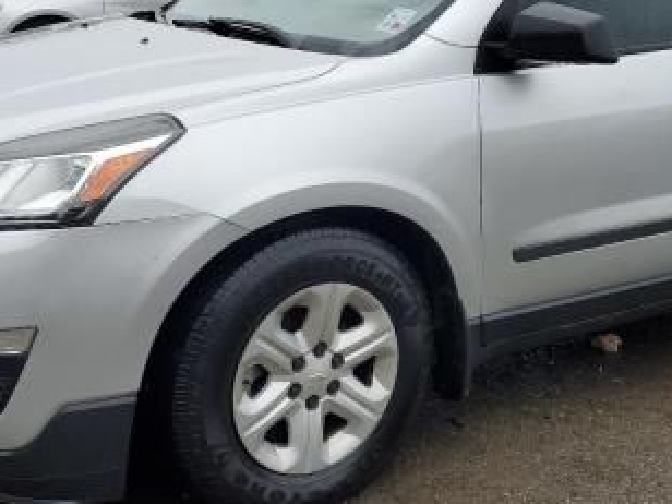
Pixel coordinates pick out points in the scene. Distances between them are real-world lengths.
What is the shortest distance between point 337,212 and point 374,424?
0.59m

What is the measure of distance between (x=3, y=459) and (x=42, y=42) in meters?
1.46

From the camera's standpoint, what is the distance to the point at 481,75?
3.16 meters

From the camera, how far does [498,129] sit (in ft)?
10.4

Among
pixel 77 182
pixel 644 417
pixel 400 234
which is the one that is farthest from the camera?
pixel 644 417

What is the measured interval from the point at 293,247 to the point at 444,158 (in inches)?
19.9

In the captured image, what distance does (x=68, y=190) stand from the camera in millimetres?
2656

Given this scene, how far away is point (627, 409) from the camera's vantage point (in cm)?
385

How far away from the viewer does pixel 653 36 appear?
353 centimetres

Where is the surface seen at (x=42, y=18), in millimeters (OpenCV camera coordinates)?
(-2602, -2082, 10324)

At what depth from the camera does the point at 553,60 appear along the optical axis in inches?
120

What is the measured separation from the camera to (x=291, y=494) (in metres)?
3.00

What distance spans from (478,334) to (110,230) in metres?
1.16

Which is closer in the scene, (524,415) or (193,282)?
(193,282)

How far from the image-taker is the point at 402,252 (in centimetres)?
317

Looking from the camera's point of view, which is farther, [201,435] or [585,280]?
[585,280]

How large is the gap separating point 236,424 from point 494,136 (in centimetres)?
105

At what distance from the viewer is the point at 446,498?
3.23 metres

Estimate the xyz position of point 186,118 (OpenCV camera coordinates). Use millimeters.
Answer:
(-360, -323, 2793)

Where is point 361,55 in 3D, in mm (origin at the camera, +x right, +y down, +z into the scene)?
(70, -539, 3125)

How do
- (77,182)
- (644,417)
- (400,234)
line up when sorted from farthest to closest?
(644,417) → (400,234) → (77,182)

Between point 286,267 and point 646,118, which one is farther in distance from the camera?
point 646,118

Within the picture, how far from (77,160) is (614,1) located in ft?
5.76
